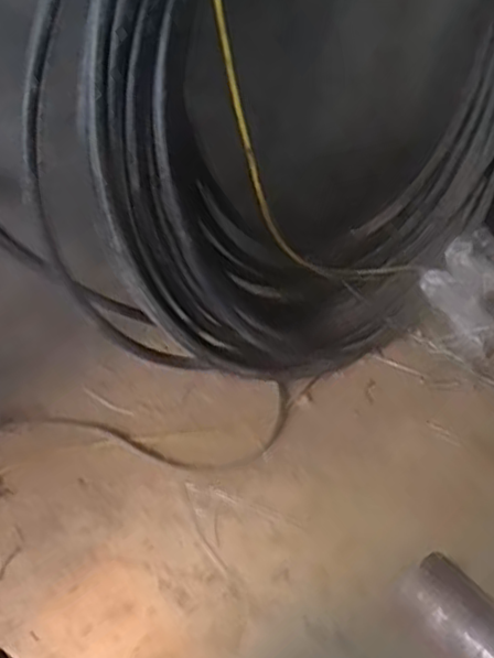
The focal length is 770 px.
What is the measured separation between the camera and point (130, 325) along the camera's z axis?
44.26 inches

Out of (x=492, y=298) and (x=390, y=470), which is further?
(x=492, y=298)

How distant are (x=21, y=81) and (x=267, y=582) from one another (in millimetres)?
683

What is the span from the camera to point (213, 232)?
1083 millimetres

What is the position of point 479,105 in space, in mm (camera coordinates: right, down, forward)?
(451, -433, 1454)

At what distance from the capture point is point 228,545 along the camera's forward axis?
1.04m

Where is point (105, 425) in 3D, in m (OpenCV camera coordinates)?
(-0.207, 0.144, 1.151)

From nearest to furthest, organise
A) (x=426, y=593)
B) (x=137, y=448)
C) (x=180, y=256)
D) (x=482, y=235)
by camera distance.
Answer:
(x=426, y=593), (x=180, y=256), (x=137, y=448), (x=482, y=235)

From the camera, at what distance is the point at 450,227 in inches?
57.70

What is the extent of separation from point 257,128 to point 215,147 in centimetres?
22.4

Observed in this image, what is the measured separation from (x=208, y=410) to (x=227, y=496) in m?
0.16

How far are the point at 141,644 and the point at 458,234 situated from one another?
36.85 inches

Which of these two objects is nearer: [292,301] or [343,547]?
[343,547]

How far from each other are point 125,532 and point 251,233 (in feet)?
1.54

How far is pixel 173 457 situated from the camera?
44.91 inches

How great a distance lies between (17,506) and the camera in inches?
41.14

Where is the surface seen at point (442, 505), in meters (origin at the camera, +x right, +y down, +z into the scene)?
(0.287, 0.259, 1.104)

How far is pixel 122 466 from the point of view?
1110 millimetres

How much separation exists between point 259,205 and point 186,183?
171mm

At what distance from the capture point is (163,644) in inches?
37.07

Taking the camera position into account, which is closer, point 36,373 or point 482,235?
point 36,373

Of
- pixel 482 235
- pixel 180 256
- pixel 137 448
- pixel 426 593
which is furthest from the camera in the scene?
pixel 482 235

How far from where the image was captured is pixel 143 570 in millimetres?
1002
